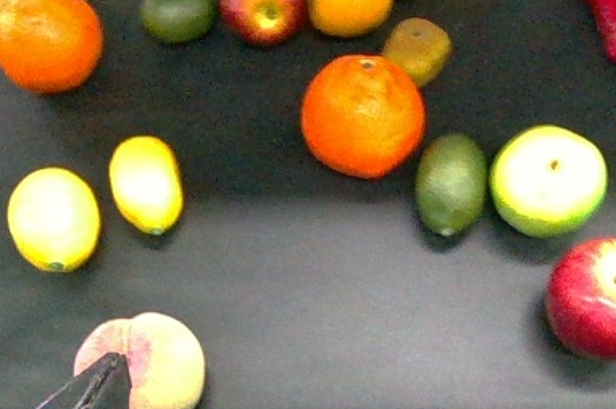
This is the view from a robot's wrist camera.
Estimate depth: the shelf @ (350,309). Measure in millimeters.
485 millimeters

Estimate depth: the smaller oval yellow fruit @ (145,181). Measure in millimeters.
501 millimeters

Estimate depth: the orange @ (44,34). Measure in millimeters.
535 millimeters

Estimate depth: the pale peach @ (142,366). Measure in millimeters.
411 millimeters

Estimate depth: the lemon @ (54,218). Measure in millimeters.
478 millimeters

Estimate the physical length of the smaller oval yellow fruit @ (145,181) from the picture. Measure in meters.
0.08 meters

